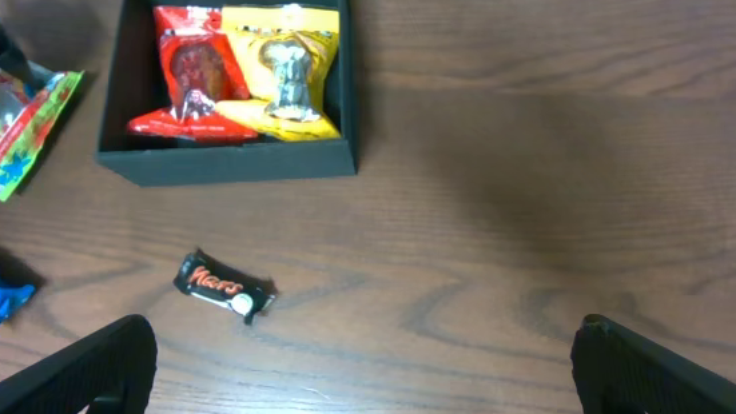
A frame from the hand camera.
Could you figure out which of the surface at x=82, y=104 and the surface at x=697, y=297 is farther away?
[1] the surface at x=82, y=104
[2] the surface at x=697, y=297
1
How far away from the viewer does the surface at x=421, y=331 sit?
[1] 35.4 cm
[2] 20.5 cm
1
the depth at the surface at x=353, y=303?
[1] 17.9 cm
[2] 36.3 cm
2
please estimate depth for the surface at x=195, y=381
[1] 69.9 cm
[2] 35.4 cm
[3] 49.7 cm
2
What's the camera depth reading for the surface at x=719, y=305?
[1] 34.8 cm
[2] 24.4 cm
1
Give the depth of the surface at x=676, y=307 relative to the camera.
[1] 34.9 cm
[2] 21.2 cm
1
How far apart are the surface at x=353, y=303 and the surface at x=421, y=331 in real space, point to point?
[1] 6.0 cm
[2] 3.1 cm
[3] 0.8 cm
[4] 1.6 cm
1
